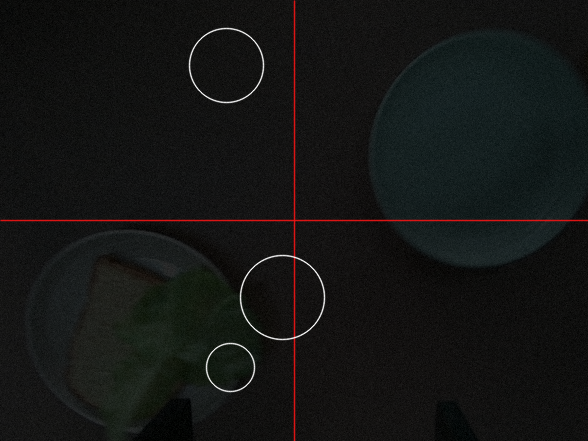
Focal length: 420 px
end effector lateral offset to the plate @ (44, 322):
27 cm left.
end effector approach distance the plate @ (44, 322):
22 cm.
